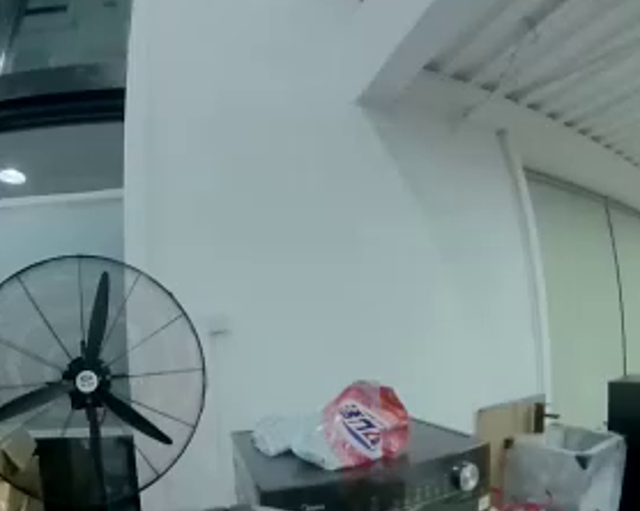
### What's the distance to the spot at pixel column 37, row 95 from the camera position? (in cm) Roughly is fine. Spell it out.
one hundred fifty-two centimetres

### Along the viewing direction, how far away is the spot at pixel column 157, row 369? (in cm) Roughly is fine. Spell it out.
one hundred six centimetres

### How far back from the lens is the spot at pixel column 24, row 196? (in cm) Roughly is fine. Spell it out.
one hundred forty-seven centimetres

### How far away does the spot at pixel column 410, row 224 sit from the point where this was shot? (in cm) Roughly is fine. Spell it out.
one hundred eighty-nine centimetres

### Need the closer of the spot at pixel column 486, row 452 and the spot at pixel column 275, row 374 to the camera.
the spot at pixel column 486, row 452

### What depth does the camera see the spot at pixel column 399, row 171 at? (in cm) Roughly is fine. Spell it out.
one hundred ninety-five centimetres

### What's the straight distance from the spot at pixel column 399, row 171 over to the spot at pixel column 486, row 452? (in cm) Roughly is fine. Spell it out.
one hundred forty-eight centimetres

### Between the spot at pixel column 410, row 224 and the spot at pixel column 157, row 369, what's the distance? (in cm) Roughly is fine. Spell it out.
one hundred forty-two centimetres

